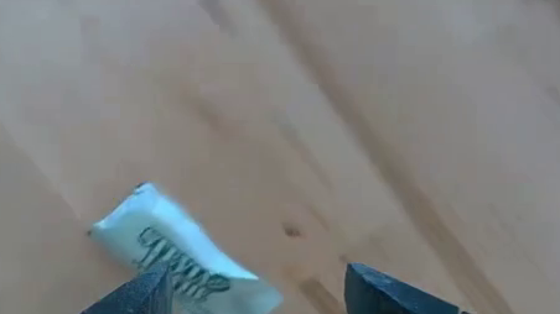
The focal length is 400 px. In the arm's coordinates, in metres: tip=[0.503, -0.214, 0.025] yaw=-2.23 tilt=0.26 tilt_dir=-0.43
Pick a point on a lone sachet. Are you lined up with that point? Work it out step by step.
Lone sachet: pixel (193, 276)
Going straight down, the gripper lands at: (262, 256)
Error right in the image ≈ -0.022 m
Error up in the image ≈ -0.004 m
Image right, in the arm's axes = (cos(yaw), sin(yaw)) = (cos(-2.23), sin(-2.23)) = (-0.612, -0.790)
Image up, in the arm's axes = (-sin(yaw), cos(yaw)) = (0.790, -0.612)
Move = error right × image right + error up × image up = -0.022 × (-0.612, -0.790) + (-0.004) × (0.790, -0.612) = (0.010, 0.020) m
New position = tip + move = (0.503, -0.214) + (0.010, 0.020) = (0.513, -0.194) m
Distance to move = √(0.010² + 0.020²) = 0.022 m
Lined up (within 0.02 m)? 0.022 ≥ 0.02, so no
